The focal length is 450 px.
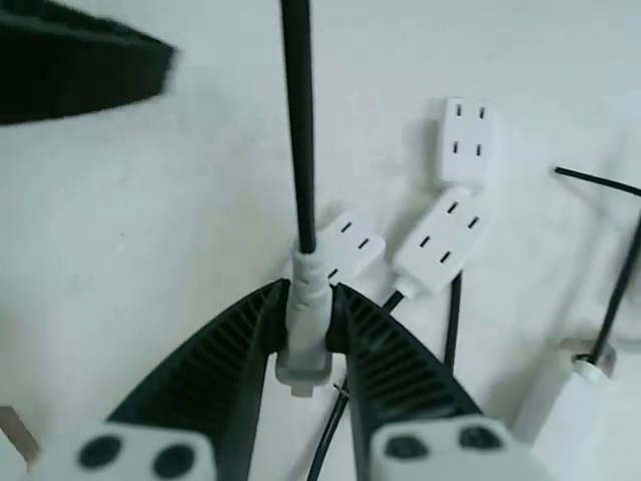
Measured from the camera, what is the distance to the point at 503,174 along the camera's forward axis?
25.1cm

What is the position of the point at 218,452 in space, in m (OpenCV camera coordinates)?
(-0.016, 0.036, 0.075)

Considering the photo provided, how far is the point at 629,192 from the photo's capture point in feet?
0.786

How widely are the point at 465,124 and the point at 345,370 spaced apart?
0.466 ft

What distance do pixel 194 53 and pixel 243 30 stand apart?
0.126ft

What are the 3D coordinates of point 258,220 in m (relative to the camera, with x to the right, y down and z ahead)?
(-0.032, -0.007, 0.261)

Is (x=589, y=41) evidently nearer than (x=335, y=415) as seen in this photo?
No

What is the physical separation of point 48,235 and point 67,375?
0.087 meters

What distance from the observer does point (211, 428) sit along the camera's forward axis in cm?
8.0

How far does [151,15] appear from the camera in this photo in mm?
345

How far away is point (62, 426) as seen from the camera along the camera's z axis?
22.7 cm

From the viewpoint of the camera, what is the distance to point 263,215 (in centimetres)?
26.2

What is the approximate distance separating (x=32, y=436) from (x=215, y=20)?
0.287 metres

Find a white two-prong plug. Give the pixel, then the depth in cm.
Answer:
(303,347), 12.3 cm

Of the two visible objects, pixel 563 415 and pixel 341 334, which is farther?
pixel 563 415

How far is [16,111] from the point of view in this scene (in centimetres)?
13.2

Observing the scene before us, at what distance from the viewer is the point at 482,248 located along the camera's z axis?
238 mm

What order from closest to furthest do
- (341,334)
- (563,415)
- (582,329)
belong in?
(341,334)
(563,415)
(582,329)
